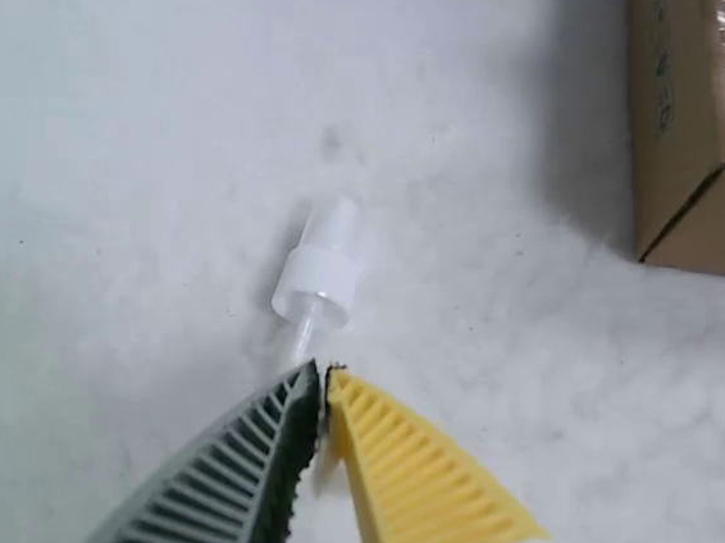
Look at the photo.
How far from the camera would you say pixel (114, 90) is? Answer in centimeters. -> ~22.5 cm
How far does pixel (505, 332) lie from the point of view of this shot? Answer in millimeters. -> ~174 mm
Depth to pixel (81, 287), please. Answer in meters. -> ~0.184 m
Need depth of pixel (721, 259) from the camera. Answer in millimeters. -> ~173 mm
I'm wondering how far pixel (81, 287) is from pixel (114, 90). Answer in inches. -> ~3.4 in
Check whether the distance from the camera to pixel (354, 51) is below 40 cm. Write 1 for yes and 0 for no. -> 1
